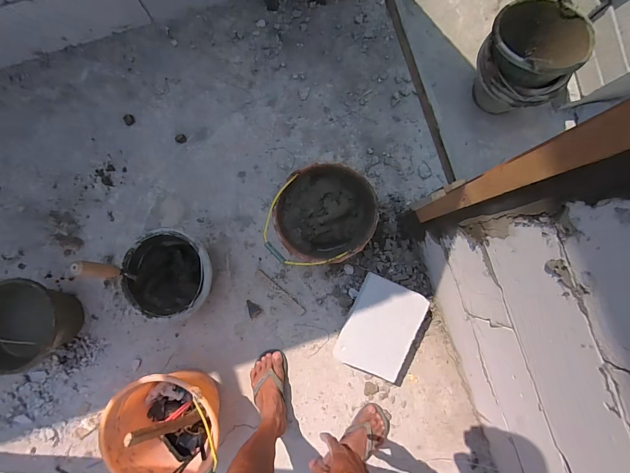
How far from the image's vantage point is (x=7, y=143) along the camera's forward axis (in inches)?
42.25

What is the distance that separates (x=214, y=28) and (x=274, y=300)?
0.903 meters

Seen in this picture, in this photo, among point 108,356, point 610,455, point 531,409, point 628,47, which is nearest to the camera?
point 610,455

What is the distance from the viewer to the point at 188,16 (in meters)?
1.080

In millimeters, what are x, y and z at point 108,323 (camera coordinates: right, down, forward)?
(-652, 274, 1053)

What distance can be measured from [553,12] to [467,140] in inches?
14.60

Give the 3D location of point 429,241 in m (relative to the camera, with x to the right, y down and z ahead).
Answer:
(0.328, 0.014, 0.940)

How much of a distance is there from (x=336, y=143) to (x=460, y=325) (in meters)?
0.673

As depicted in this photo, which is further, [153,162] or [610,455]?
[153,162]

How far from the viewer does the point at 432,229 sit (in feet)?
2.887

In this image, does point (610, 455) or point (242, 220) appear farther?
point (242, 220)

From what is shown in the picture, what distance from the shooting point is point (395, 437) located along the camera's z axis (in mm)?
1027

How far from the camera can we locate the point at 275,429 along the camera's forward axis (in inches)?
36.08

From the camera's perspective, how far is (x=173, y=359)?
1.045 metres

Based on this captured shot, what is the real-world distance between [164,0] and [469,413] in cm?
157.3

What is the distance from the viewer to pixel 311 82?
1.097 metres

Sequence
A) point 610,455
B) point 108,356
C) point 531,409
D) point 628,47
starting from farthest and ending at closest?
point 108,356
point 628,47
point 531,409
point 610,455

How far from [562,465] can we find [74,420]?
128.0 cm

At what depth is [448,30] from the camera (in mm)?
1094

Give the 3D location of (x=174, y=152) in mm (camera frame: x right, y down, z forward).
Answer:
(-450, -269, 1078)

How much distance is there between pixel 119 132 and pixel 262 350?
2.760ft

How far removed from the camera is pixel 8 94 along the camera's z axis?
1.079 metres

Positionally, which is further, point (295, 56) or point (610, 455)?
point (295, 56)
